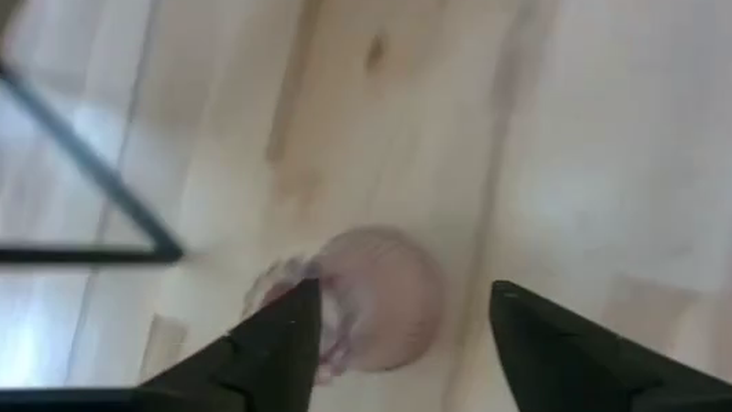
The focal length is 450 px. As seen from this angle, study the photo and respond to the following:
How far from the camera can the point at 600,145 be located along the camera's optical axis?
0.651 ft

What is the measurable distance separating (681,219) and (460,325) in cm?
10.5

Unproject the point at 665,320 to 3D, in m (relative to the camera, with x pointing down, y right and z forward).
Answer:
(0.048, 0.126, 0.184)

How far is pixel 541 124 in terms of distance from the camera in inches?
8.09

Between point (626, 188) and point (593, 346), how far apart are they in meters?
0.15

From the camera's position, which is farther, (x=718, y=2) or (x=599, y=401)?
(x=718, y=2)

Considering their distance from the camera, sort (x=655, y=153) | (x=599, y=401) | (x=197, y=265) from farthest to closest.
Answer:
1. (x=197, y=265)
2. (x=655, y=153)
3. (x=599, y=401)

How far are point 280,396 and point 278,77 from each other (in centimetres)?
20.0

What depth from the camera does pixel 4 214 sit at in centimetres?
27.9

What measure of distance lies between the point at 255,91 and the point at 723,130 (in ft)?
0.72

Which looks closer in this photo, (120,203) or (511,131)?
(511,131)

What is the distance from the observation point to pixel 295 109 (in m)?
0.24

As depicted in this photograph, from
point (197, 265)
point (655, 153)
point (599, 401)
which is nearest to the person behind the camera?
point (599, 401)

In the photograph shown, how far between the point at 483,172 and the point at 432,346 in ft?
0.28

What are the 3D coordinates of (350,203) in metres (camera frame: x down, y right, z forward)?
(-0.001, -0.008, 0.223)

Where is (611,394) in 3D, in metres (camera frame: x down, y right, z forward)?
(0.026, 0.034, 0.061)

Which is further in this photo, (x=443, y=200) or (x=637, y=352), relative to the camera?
(x=443, y=200)

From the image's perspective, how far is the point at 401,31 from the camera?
8.96 inches

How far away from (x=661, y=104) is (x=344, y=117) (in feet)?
0.47

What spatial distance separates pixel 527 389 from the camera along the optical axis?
3.37 inches

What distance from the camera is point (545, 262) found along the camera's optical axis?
0.650 feet

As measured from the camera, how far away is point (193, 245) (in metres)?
0.24

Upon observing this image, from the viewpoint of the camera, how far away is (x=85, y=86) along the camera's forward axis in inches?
10.80
